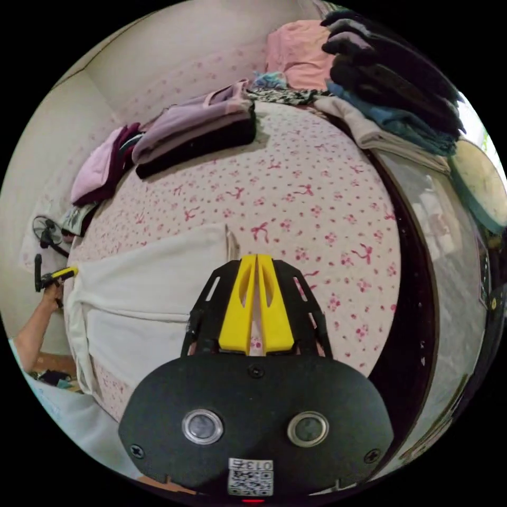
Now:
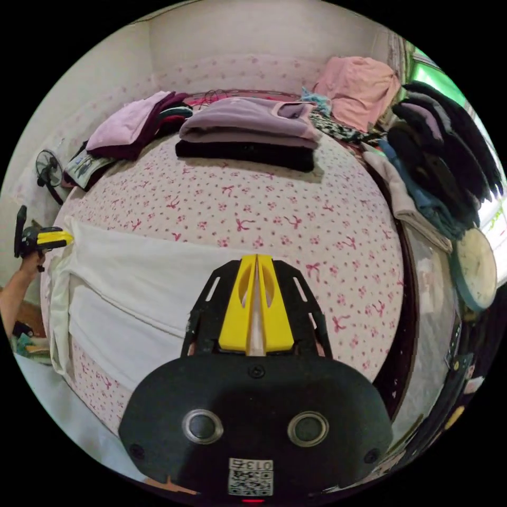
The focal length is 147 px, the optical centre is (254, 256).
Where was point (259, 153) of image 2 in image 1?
[199, 147]
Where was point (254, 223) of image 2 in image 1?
[199, 208]
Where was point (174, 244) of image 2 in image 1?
[142, 250]
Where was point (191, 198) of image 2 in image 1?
[152, 209]
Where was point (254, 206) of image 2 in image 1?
[199, 194]
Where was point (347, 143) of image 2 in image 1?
[306, 104]
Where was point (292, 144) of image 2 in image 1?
[222, 125]
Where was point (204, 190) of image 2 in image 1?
[160, 198]
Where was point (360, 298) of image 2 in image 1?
[329, 246]
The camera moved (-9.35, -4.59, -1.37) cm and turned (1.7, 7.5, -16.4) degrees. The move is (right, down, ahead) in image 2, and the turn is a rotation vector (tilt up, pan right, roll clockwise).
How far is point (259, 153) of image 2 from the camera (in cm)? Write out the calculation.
In image 1: (199, 147)
Lens distortion: too large to triangulate
Depth by eye ≈ 27.1 cm
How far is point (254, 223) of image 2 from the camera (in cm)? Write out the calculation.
In image 1: (199, 208)
Lens distortion: small
Corrected for the turn = (199, 208) rotated by (-1.7, -7.5, 16.4) degrees = (193, 193)
Parallax in x = 193 − 254 = -61 px
Pixels from centre = 193 − 254 = -61 px
Depth = (focal length × move right − pixels from centre × move ahead) / parallax = (147 × (-9.35) − (-61) × (-1.37)) / (-61) = (-1374.45 − 83.57) / (-61) = -1458.02 / (-61) = 23.9 cm
